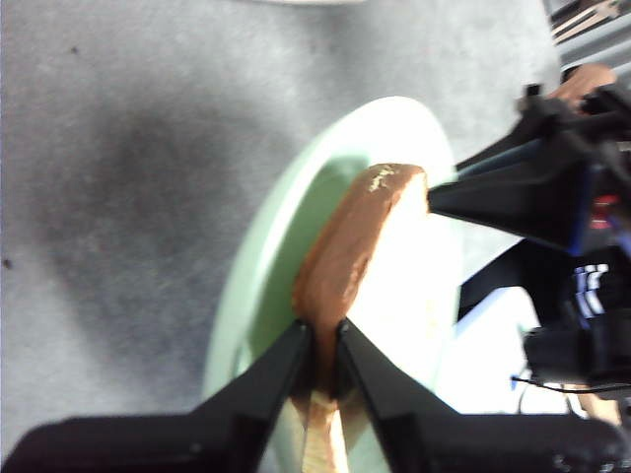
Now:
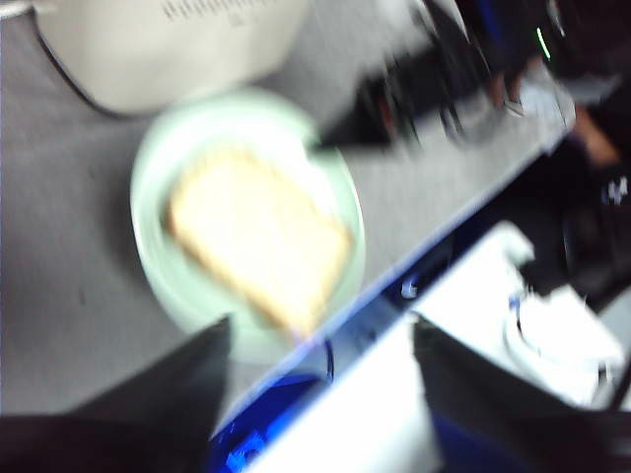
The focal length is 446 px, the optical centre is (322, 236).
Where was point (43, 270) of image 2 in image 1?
out of view
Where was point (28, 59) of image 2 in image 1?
out of view
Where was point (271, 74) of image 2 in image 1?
[348, 18]
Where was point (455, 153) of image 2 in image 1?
hidden
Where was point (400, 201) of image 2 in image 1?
hidden
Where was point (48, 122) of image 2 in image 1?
out of view
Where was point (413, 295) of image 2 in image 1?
hidden
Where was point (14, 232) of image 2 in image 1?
out of view
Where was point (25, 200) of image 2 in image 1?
out of view
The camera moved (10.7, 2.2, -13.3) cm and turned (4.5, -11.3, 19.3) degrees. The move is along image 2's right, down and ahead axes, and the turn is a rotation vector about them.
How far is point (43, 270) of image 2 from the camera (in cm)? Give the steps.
In image 1: out of view, so can't triangulate
Depth: about 36.5 cm
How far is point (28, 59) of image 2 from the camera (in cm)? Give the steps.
In image 1: out of view, so can't triangulate
Depth: about 43.5 cm
